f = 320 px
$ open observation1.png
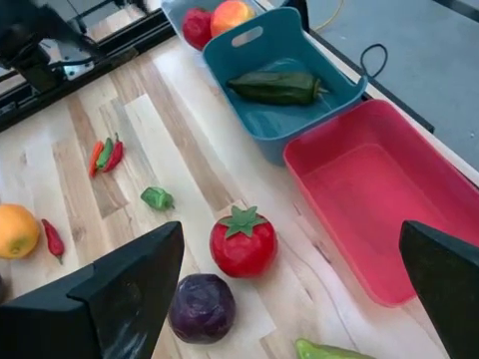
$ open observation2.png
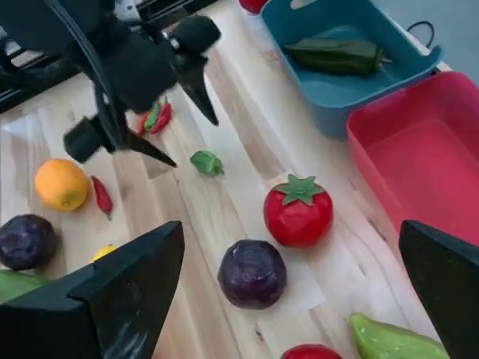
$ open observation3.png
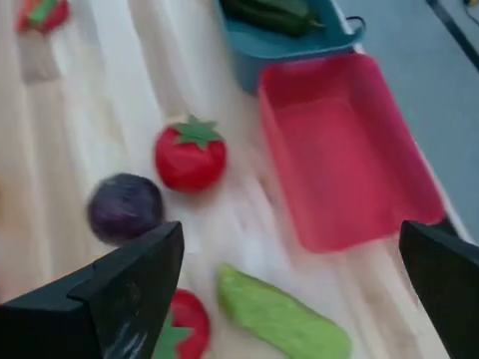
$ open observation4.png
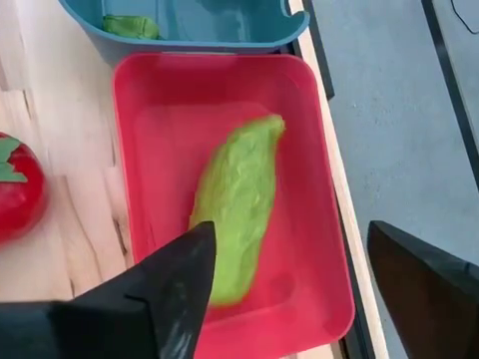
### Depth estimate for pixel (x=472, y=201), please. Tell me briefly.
It's roughly 1357mm from the lens.

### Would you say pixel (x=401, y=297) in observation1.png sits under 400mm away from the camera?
Yes

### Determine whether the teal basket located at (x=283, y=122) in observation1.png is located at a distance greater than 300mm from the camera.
Yes

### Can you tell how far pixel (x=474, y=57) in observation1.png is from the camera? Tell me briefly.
It's roughly 1391mm from the lens.

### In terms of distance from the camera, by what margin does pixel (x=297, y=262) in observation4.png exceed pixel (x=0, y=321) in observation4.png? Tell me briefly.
Pixel (x=297, y=262) in observation4.png is farther by 219mm.

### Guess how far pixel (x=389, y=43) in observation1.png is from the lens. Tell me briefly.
1575mm or so.

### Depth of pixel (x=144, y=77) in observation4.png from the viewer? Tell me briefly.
Maybe 205mm.

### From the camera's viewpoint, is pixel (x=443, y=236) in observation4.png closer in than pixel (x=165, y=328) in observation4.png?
No

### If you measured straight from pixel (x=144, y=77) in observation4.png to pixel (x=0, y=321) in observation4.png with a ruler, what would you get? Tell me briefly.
Around 187mm, point to point.

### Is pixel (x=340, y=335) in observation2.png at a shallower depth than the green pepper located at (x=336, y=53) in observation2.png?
Yes

